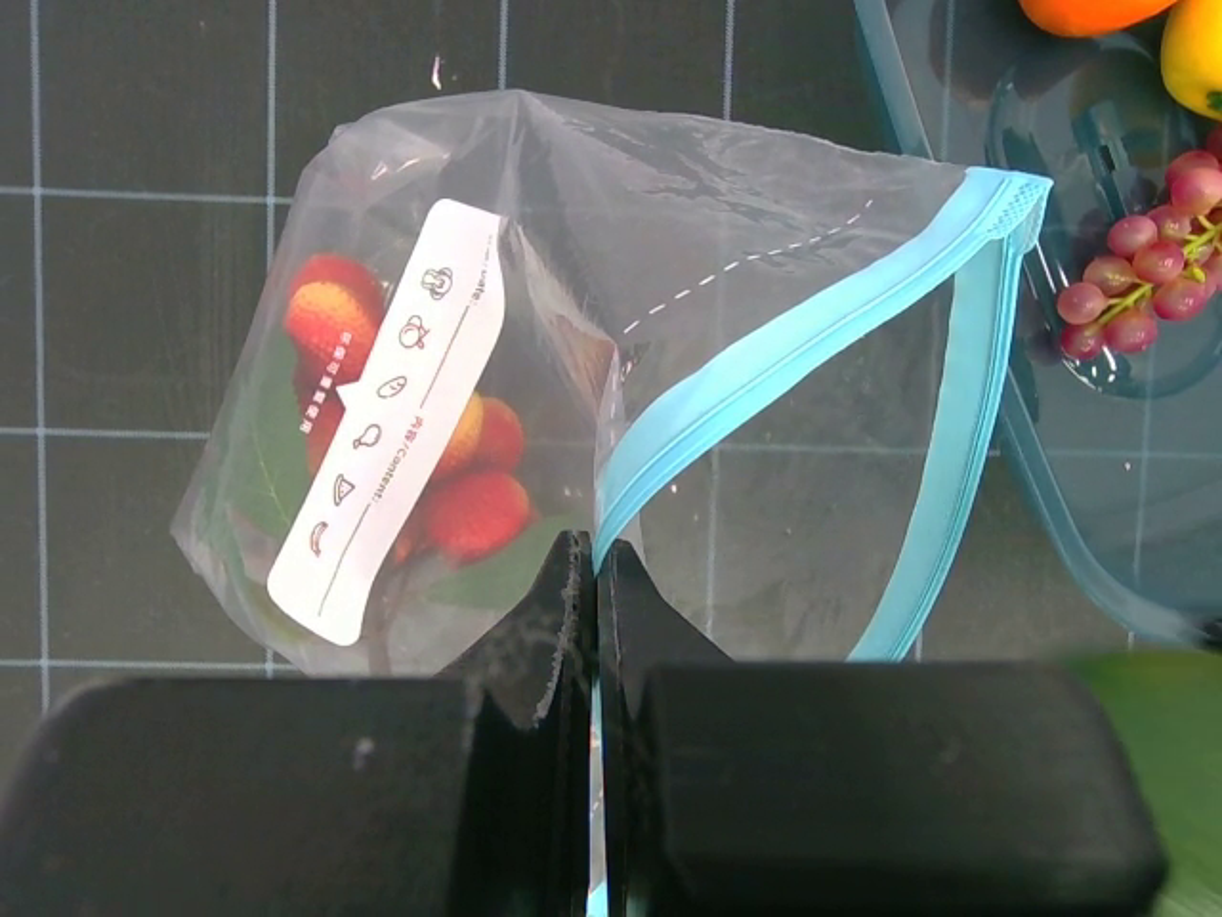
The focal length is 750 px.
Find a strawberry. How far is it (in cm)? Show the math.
Position in the image: (478, 511)
Edge pixels: (429, 536), (526, 492)
Size in pixels = sqrt((526 - 429)^2 + (536 - 492)^2) = 107 px
Real size: about 4.9 cm
Distance from the camera = focal length * real size / size in pixels = 750 * 4.9 / 107 = 34.3 cm
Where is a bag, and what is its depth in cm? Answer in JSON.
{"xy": [545, 316], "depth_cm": 34.9}
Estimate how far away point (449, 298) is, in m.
0.340
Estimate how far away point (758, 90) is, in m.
0.347
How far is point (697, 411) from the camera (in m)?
0.132
